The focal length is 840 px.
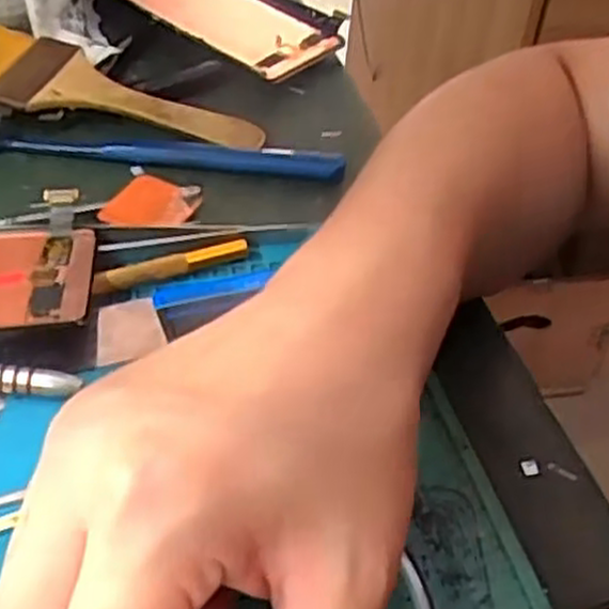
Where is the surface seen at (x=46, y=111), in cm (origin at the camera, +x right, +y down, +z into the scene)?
(-12.8, -9.5, 41.0)

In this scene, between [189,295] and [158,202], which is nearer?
[189,295]

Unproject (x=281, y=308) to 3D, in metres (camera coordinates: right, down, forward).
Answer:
(-0.006, 0.001, 0.205)

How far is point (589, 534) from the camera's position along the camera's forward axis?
260 mm

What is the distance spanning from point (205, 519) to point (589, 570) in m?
0.144

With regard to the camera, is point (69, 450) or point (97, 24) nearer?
point (69, 450)

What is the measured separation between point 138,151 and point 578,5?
56.7 cm

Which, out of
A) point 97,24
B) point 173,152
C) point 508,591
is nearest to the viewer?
point 508,591

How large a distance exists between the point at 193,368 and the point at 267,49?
1.056ft

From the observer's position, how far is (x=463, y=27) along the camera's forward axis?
132.2cm

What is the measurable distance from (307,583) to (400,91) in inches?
49.32

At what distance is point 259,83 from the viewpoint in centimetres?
45.0

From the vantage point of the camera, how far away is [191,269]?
334 mm

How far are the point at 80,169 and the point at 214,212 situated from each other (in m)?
0.071

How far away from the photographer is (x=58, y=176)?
0.392 m

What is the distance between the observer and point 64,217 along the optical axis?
335mm

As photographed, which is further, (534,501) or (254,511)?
(534,501)

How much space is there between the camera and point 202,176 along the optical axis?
0.394 metres

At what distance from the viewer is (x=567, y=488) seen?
27.4 centimetres

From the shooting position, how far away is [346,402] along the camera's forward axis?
0.184 metres

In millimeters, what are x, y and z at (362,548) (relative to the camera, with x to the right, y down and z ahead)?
(12, 51, 177)

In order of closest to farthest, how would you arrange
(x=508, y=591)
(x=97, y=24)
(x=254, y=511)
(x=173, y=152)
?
(x=254, y=511)
(x=508, y=591)
(x=173, y=152)
(x=97, y=24)

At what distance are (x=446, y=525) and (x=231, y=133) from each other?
0.233 metres
